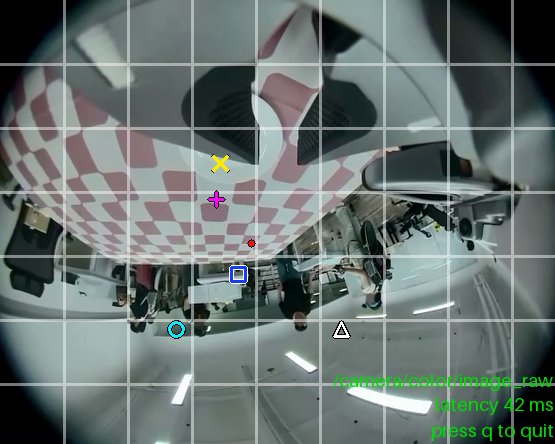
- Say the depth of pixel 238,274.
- ~1.46 meters
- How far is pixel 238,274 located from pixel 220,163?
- ~1.48 meters
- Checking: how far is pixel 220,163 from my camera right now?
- ~0.20 meters
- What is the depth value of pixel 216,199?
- ~0.28 meters
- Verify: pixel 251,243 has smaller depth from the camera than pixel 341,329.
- yes
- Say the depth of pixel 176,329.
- ~3.21 meters
